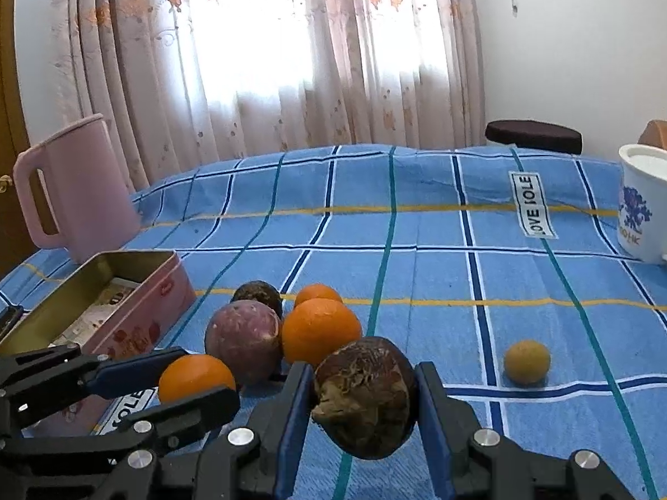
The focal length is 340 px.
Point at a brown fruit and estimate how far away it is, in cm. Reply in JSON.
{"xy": [367, 391], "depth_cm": 10.0}
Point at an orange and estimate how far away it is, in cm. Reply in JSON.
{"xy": [317, 327], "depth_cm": 18.2}
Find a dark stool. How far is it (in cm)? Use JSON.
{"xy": [525, 133], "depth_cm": 164.8}
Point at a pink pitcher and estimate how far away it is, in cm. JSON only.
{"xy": [93, 211], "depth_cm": 39.2}
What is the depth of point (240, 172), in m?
0.45
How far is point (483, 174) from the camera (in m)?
0.35
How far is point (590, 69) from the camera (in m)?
1.52
